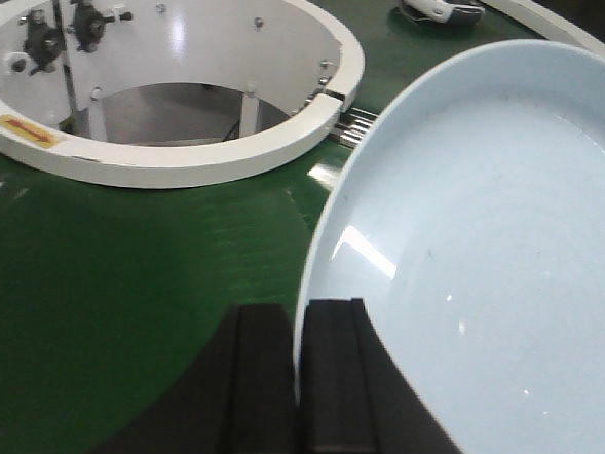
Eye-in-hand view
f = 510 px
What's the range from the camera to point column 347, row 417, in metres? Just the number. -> 0.083
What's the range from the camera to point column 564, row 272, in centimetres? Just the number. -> 17.2
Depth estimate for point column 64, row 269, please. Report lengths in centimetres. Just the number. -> 49.8
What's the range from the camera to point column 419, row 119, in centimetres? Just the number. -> 15.6
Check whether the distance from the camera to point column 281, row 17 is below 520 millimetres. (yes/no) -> No.
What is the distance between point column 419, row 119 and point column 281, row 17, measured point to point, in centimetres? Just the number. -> 91.5
